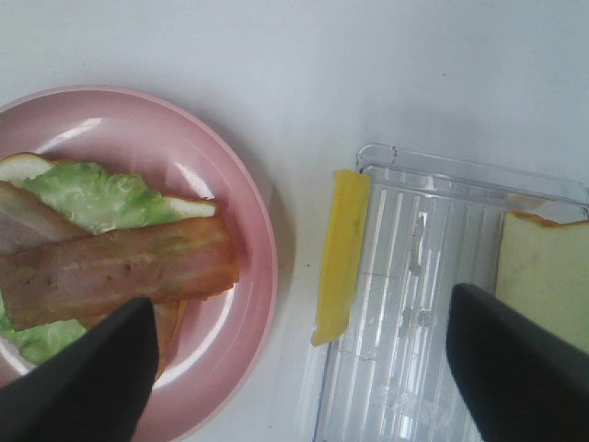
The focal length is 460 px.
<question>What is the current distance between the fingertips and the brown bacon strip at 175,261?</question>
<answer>Approximately 6 inches</answer>
